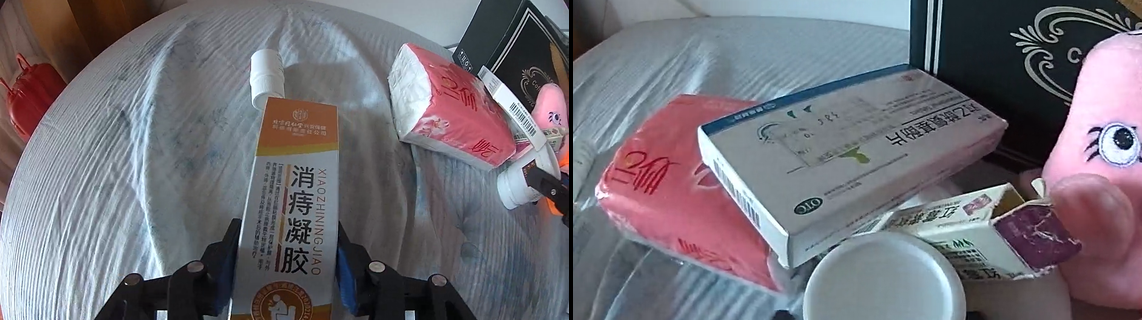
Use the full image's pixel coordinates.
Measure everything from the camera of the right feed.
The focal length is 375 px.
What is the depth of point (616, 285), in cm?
17.8
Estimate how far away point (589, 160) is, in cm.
23.9
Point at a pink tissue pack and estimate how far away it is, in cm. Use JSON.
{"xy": [668, 195], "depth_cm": 15.3}
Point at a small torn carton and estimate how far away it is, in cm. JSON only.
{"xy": [984, 232], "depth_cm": 9.5}
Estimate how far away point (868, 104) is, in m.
0.159
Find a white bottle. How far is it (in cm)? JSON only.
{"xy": [883, 310], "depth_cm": 9.9}
